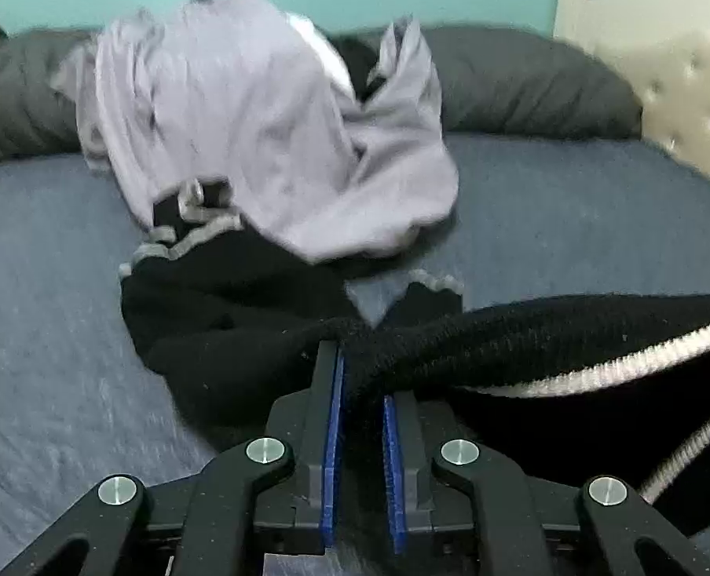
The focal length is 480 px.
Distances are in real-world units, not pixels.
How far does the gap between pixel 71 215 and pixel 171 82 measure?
0.233 meters

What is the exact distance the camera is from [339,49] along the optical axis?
78.0 cm

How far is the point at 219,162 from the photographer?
605 mm

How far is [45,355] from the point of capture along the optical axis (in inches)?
15.03

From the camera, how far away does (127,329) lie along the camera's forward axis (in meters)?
0.418

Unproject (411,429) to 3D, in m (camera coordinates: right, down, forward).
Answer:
(0.012, 0.029, 0.097)

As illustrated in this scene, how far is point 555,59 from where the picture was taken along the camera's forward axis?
3.085 feet

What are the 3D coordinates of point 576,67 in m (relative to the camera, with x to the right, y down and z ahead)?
(0.510, -0.490, 0.937)

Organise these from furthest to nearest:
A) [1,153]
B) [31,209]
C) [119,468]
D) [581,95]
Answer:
[581,95], [1,153], [31,209], [119,468]

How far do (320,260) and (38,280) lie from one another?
0.324m

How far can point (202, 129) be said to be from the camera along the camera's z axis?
60.0 cm

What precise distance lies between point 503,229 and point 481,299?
18.0cm

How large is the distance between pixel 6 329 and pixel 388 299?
1.334 ft

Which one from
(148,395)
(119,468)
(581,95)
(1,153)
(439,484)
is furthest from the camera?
(581,95)

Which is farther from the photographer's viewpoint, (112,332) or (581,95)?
(581,95)

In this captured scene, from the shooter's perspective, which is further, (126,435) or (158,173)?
(158,173)

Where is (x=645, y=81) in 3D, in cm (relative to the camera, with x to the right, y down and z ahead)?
(72.5, -49.1, 95.9)

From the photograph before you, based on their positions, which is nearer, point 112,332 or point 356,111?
point 112,332

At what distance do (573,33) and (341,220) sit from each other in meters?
1.122

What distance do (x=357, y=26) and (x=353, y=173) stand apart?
696 mm

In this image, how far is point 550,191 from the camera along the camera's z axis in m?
0.787

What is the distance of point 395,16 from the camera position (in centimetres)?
110.2

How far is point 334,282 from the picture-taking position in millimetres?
461
